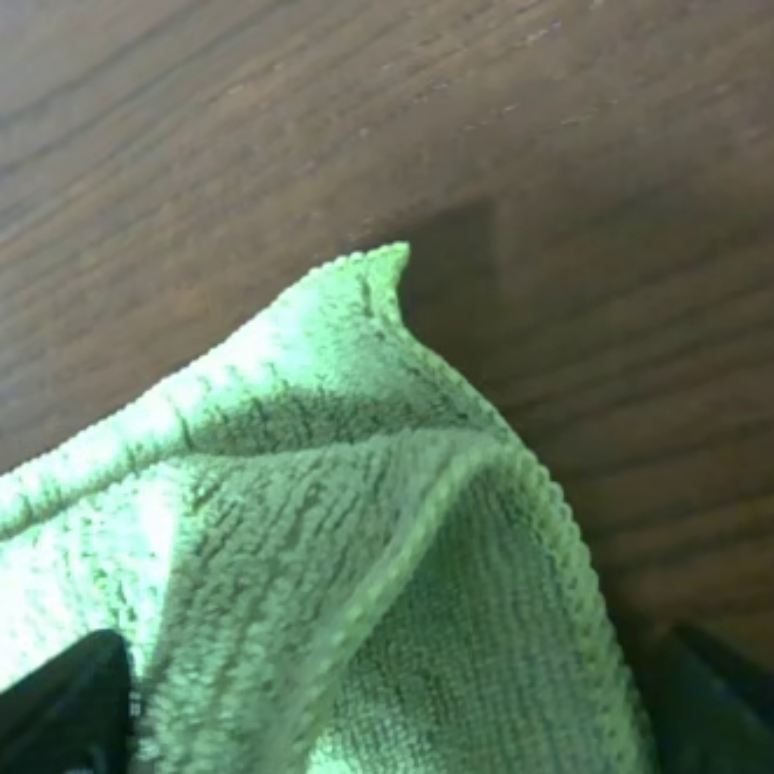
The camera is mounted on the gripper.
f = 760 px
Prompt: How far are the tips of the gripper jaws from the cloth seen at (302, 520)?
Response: 2.3 centimetres

